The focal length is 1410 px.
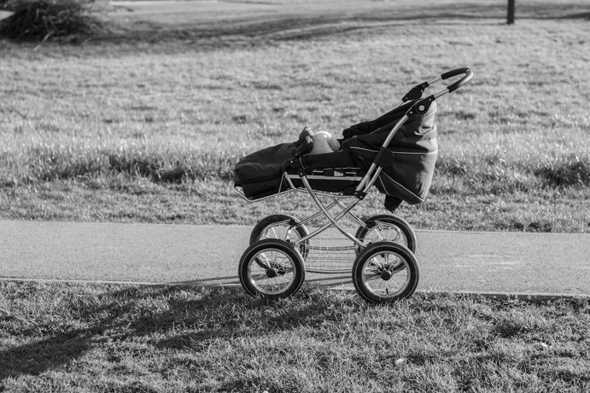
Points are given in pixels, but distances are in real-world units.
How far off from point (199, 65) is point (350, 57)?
384 cm

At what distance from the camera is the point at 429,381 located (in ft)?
24.8

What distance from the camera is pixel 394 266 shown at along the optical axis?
32.0 ft

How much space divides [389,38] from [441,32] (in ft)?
7.46

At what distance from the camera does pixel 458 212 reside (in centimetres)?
1387

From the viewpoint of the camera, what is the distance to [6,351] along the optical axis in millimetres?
8383

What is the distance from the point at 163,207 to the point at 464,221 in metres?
3.13

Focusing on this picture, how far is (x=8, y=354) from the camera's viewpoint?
8336 millimetres

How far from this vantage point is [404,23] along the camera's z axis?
45.9 meters

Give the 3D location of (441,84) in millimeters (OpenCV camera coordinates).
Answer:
(3160, -2409, 30422)

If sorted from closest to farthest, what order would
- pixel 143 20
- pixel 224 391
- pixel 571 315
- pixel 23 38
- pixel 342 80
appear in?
pixel 224 391 < pixel 571 315 < pixel 342 80 < pixel 23 38 < pixel 143 20

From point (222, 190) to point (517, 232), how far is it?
12.9 ft

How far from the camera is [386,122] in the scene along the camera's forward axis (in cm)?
1031

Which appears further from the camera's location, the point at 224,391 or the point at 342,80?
the point at 342,80

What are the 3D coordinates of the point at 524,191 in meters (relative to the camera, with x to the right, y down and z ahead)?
(2.46, -0.05, 15.19)

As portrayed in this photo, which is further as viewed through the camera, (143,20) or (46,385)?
(143,20)

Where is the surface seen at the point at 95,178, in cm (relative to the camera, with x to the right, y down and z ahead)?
(-228, -21, 1612)

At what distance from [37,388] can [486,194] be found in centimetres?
830

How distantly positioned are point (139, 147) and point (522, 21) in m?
31.7

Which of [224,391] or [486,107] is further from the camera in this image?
[486,107]

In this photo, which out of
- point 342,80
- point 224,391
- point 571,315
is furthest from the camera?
point 342,80

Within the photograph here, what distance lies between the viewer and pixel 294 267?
9.62 metres

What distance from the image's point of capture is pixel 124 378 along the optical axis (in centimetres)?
776
